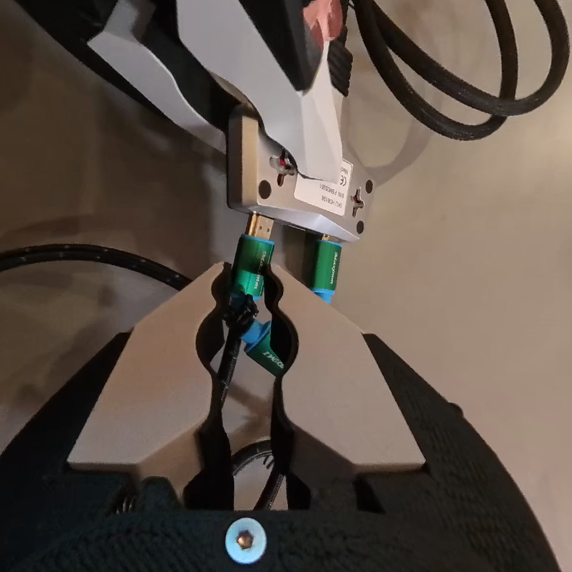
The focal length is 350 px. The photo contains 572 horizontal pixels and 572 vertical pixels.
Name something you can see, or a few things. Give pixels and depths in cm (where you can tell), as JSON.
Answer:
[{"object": "silver switch", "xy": [258, 166], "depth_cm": 13.7}, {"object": "coiled black cable", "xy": [466, 13]}, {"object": "green HDMI plug", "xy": [254, 261], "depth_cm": 14.8}, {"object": "beige table", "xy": [466, 374], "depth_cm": 25.0}]

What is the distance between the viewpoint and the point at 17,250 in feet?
0.437

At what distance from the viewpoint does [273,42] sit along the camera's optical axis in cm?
9.2

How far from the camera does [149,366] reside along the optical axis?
81 mm

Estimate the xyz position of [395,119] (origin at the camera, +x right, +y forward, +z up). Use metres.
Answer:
(0.065, 0.233, 0.104)

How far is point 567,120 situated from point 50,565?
0.398 meters

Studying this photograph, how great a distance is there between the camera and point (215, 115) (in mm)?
138

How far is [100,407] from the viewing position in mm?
70

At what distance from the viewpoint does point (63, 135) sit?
0.149m

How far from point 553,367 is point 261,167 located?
0.280 metres

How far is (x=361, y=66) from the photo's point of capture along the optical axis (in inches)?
8.76

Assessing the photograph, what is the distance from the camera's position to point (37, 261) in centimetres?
13.5

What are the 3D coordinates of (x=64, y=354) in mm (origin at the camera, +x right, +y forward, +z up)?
(-99, 145, -30)

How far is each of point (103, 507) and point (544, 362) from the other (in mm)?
320
